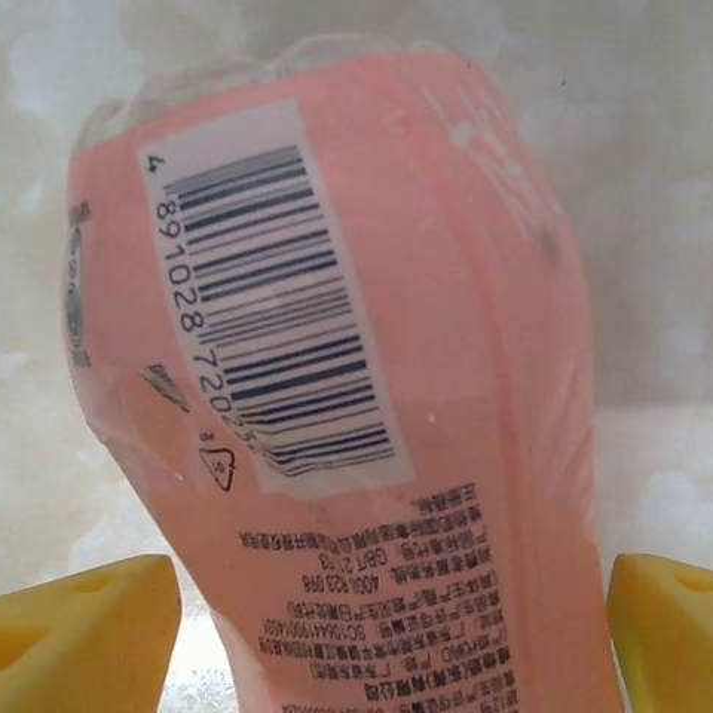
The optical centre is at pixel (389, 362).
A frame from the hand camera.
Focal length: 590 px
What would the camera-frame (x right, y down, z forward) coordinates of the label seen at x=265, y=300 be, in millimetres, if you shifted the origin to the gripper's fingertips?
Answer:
[-12, -41, -41]
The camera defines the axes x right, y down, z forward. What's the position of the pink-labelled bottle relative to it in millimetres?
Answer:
[-5, 0, 54]
